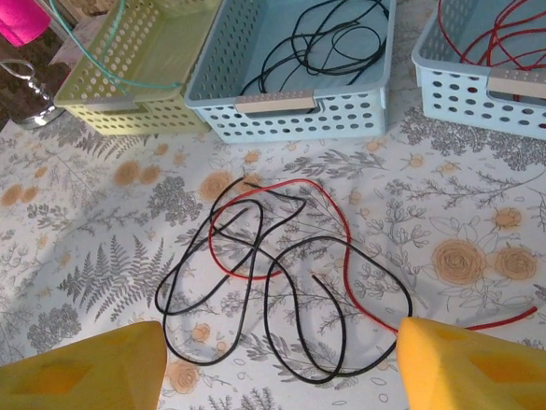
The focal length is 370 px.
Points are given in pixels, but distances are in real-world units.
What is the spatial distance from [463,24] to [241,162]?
290 millimetres

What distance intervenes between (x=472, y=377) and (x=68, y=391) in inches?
2.75

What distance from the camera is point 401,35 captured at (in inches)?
17.13

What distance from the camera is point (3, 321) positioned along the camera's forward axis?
436mm

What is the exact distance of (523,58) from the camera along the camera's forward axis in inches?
14.10

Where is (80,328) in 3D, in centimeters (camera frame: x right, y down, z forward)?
(-20.7, 13.3, 39.3)

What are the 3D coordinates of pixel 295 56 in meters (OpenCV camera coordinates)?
(0.029, -0.195, 0.474)

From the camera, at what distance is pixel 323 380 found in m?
0.28

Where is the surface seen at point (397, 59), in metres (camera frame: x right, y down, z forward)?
(0.145, -0.170, 0.420)

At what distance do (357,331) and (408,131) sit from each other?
8.04 inches

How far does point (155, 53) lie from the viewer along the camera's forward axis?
1.967 feet

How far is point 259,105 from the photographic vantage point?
1.131 ft

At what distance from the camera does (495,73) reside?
0.886ft

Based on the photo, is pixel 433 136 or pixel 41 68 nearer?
pixel 433 136

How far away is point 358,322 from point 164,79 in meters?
0.45

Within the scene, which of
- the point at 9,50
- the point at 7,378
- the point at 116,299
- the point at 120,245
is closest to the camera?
the point at 7,378

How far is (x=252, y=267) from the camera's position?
0.34 m

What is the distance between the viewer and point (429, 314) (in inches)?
11.20

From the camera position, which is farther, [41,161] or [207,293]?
[41,161]

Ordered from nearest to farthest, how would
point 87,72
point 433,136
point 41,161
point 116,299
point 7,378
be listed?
point 7,378, point 433,136, point 116,299, point 87,72, point 41,161

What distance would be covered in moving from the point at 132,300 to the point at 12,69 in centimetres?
49.1

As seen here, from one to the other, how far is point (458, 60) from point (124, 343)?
42.2cm

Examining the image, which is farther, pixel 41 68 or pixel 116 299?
pixel 41 68
